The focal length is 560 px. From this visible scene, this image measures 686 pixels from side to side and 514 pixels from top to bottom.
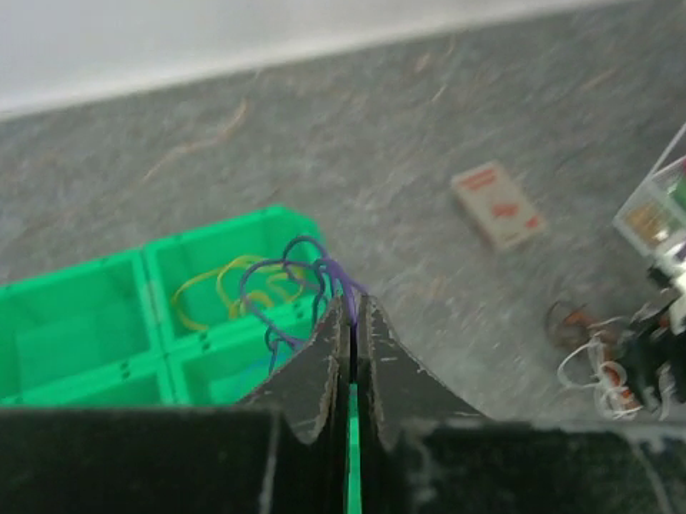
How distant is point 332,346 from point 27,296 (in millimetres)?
533

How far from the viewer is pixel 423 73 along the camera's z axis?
0.794m

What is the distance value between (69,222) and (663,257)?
62.1cm

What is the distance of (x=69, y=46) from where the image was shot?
70.5 cm

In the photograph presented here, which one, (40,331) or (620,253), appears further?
(620,253)

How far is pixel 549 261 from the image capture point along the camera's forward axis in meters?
0.646

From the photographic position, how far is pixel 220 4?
721 millimetres

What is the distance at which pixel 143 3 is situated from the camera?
689mm

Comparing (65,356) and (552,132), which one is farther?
(552,132)

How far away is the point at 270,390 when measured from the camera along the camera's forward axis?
0.289ft

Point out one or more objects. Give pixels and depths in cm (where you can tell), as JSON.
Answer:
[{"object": "green tray", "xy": [56, 339], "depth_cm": 59.0}, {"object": "yellow cable", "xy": [189, 303]}, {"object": "purple cable", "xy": [352, 299]}]

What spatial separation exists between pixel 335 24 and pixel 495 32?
0.249m

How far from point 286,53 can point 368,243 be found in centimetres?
33.5

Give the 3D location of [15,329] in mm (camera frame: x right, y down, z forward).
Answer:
(-334, 73, 581)

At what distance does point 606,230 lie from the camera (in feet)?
2.196

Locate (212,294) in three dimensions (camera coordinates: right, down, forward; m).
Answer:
(-0.141, 0.041, 0.614)

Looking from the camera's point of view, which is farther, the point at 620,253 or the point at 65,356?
the point at 620,253

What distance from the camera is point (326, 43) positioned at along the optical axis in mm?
815
